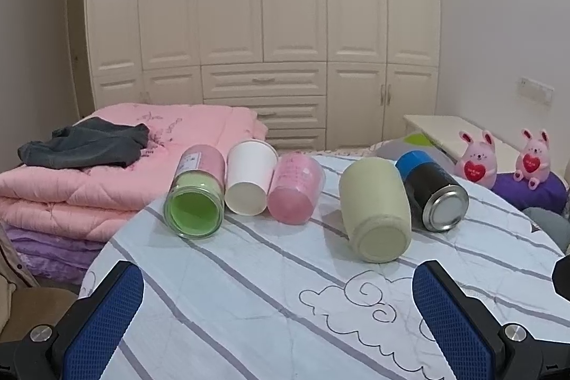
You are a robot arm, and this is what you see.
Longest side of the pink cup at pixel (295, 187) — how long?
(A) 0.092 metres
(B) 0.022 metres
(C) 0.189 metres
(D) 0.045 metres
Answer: (A) 0.092 metres
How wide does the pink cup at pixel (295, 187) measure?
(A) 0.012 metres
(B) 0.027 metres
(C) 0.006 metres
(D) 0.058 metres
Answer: (D) 0.058 metres
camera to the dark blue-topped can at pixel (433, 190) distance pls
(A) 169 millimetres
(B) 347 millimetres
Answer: (B) 347 millimetres
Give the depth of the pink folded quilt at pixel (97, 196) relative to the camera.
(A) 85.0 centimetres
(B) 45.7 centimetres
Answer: (A) 85.0 centimetres
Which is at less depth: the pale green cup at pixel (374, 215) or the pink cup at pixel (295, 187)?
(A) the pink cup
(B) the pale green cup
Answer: (B) the pale green cup
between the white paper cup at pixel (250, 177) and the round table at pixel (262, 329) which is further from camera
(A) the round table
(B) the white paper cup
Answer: (B) the white paper cup
